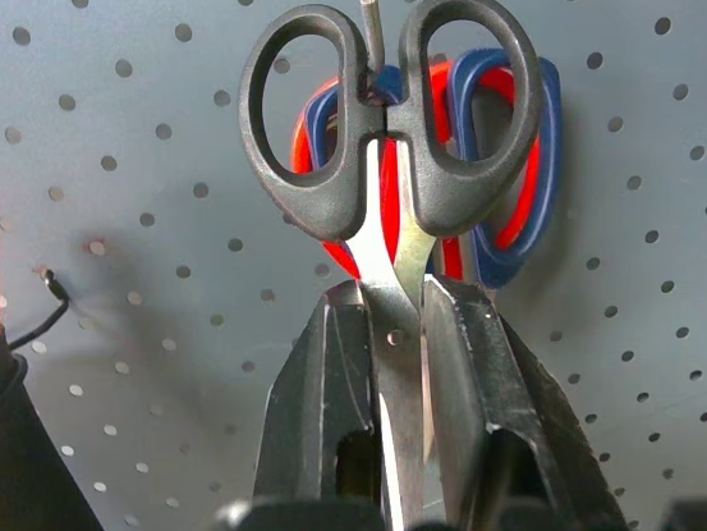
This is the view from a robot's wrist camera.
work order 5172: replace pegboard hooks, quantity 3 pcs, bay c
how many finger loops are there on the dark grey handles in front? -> there are two finger loops on the dark grey handles.
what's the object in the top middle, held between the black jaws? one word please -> scissors
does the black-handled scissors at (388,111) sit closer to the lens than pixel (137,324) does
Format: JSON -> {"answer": true}
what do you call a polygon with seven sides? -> a heptagon
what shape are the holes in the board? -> the holes in the board are round.
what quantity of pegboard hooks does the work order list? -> the work order lists 3 pcs.
